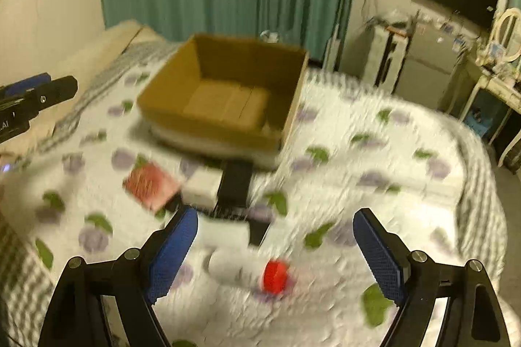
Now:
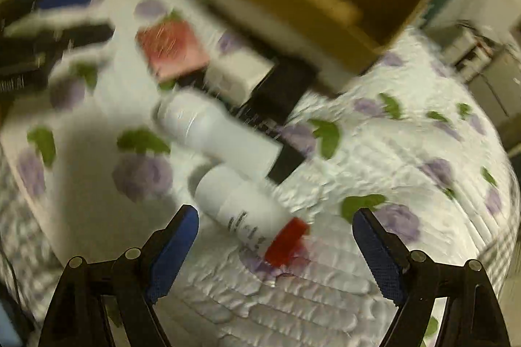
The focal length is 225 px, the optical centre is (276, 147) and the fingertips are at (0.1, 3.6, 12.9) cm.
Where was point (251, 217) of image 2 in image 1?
[246, 268]
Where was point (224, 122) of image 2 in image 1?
[207, 225]
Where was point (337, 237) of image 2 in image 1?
[307, 260]
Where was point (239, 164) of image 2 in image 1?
[228, 245]
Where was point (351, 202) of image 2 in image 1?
[310, 236]
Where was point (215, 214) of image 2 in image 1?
[224, 276]
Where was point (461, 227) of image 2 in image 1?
[414, 206]
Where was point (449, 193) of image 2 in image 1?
[391, 189]
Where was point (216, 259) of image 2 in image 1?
[240, 306]
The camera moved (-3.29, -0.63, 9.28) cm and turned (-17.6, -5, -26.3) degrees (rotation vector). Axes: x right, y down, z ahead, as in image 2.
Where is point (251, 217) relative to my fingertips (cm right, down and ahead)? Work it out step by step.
Same point in image 1: (246, 268)
Lens distortion: too large to triangulate
Estimated depth ≈ 13.1 cm
Right of the camera = (x - centre x) * depth / focal length = (251 - 276) * 13.1 / 225 = -1.5 cm
Down from the camera = (y - centre y) * depth / focal length = (217 - 147) * 13.1 / 225 = 4.1 cm
From the fingertips = (right, down, depth) - fingertips = (-1.5, 4.1, 13.1) - (0.1, 3.6, 12.9) = (-1.6, 0.5, 0.2) cm
Between the fingers? yes
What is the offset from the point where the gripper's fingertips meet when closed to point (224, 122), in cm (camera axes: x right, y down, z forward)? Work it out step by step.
Same point in image 1: (207, 225)
Lens distortion: small
With the camera's turn undone = (207, 225) rotated by (17.6, 5, 26.3) degrees = (219, 123)
Disparity in x = 219 - 224 = -5 px, too small to triangulate
Estimated depth ≈ 16.4 cm
Right of the camera = (x - centre x) * depth / focal length = (224 - 276) * 16.4 / 225 = -3.8 cm
Down from the camera = (y - centre y) * depth / focal length = (122 - 147) * 16.4 / 225 = -1.8 cm
From the fingertips = (right, down, depth) - fingertips = (-3.8, -1.8, 16.4) - (0.1, 3.6, 12.9) = (-3.9, -5.4, 3.5) cm
Between the fingers? no
